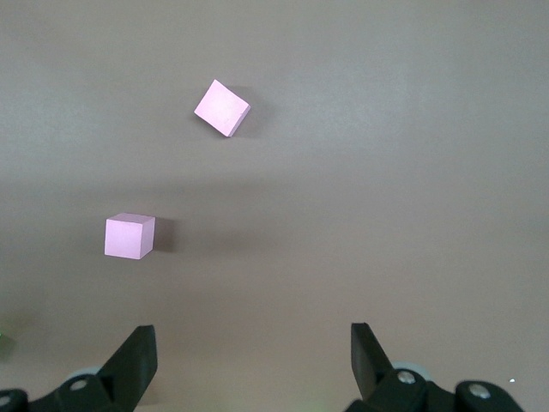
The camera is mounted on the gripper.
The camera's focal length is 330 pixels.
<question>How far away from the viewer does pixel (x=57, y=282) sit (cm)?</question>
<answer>around 63.1 centimetres</answer>
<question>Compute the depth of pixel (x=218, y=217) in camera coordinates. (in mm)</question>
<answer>around 602 millimetres</answer>
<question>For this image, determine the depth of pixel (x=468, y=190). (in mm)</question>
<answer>around 583 millimetres</answer>
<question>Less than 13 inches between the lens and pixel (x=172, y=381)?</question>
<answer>nope</answer>
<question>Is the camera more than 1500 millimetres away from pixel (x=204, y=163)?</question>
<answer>nope</answer>
